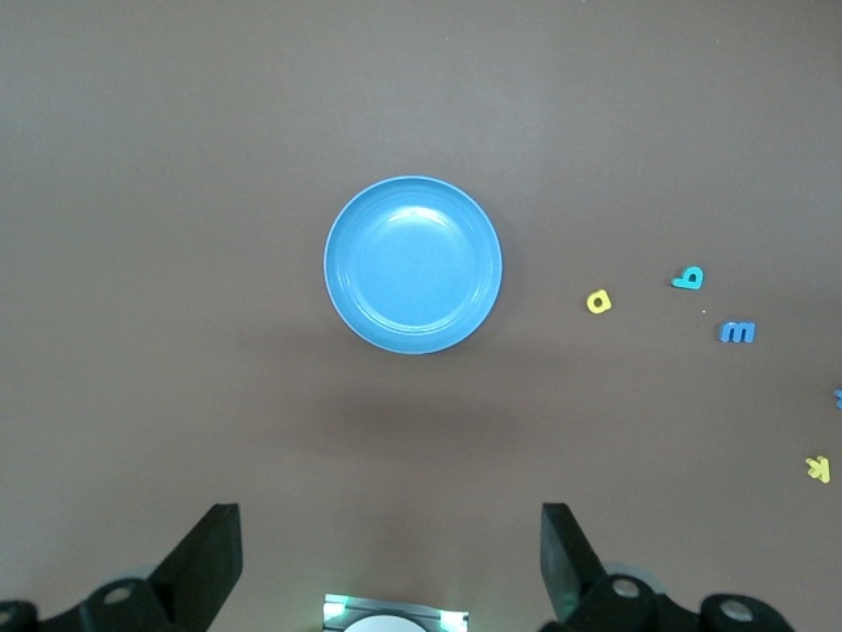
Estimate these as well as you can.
> How much do I need to move up or down, in my own frame, to center the gripper on the blue plate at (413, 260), in cm? Digits only. Use signs: + is down.
-9.5
> How far is it, along the gripper's heading, from the fingertips to the blue plate, in cm? Digits only.
43.0
